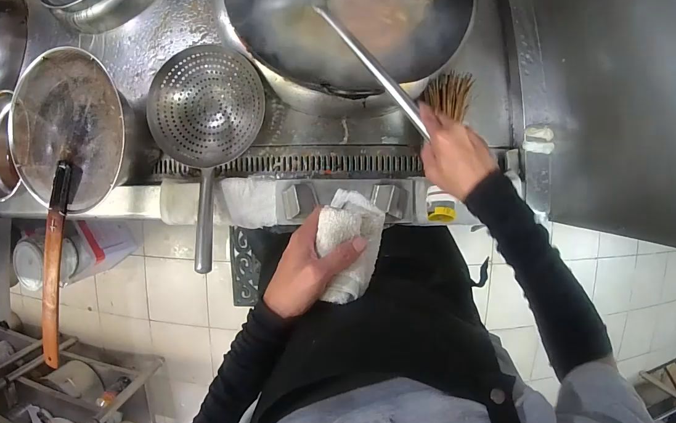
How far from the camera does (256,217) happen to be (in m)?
0.722

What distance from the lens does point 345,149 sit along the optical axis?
782mm

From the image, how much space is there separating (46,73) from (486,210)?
2.445 feet

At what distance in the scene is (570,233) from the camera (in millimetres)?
1514

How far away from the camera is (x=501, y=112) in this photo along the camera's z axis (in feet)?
2.532

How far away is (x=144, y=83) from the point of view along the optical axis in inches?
29.77

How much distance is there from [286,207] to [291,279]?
1.116 feet

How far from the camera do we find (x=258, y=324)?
0.384 metres

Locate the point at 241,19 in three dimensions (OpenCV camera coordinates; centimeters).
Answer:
(-15.2, -30.5, 53.4)

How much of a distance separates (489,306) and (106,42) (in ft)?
5.605

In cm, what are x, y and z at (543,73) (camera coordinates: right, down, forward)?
(44.5, -29.0, 68.8)

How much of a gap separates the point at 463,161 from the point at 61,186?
0.644m

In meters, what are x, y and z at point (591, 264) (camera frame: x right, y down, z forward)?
(1.240, 0.267, 1.539)

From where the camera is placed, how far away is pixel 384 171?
0.793 meters

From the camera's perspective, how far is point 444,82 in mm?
673

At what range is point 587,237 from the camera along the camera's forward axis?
1527 millimetres

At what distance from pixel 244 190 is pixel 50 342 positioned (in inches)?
20.53
